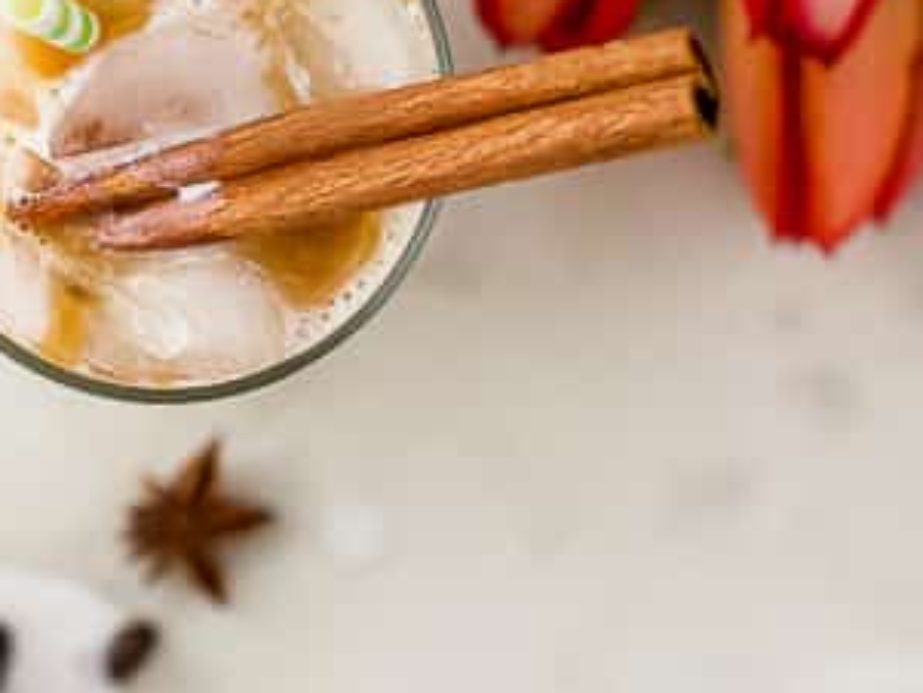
Camera distance of the white marble serving board?
A) 71.0 centimetres
B) 37.6 centimetres
A

wondering how long the cinnamon stick at (x=369, y=118) is
A) 17.9 centimetres
B) 58.0 centimetres
C) 32.2 centimetres
D) 9.9 centimetres
D

What depth would a depth sensor at the camera report for the cinnamon stick at (x=369, y=118)?
A) 35.2 centimetres
B) 20.4 centimetres
C) 105.2 centimetres
D) 60.8 centimetres
D

